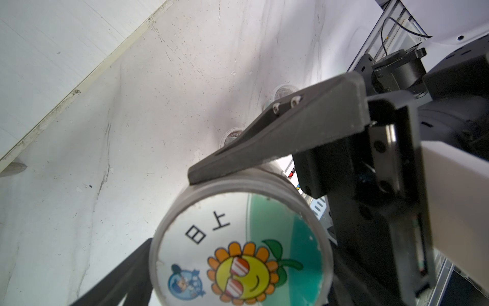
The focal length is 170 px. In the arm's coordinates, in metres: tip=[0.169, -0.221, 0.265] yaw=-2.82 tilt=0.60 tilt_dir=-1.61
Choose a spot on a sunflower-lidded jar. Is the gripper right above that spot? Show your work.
Sunflower-lidded jar: at (242, 247)
Going straight down, the gripper lands at: (240, 248)
Gap right in the picture ≈ -0.003 m
Gap up in the picture ≈ 0.009 m
Picture right, in the arm's axes = (cos(yaw), sin(yaw)) = (cos(-2.82), sin(-2.82)) = (-0.949, -0.316)
Picture up, in the arm's axes = (-sin(yaw), cos(yaw)) = (0.316, -0.949)
Move = gap right * picture right + gap up * picture up = -0.003 * (-0.949, -0.316) + 0.009 * (0.316, -0.949) = (0.006, -0.008) m
New position = tip + move = (0.169, -0.221) + (0.006, -0.008) = (0.175, -0.229) m
Length of the move = sqrt(0.006^2 + (-0.008)^2) = 0.010 m
Lined up (within 0.02 m)? 0.010 < 0.02, so yes
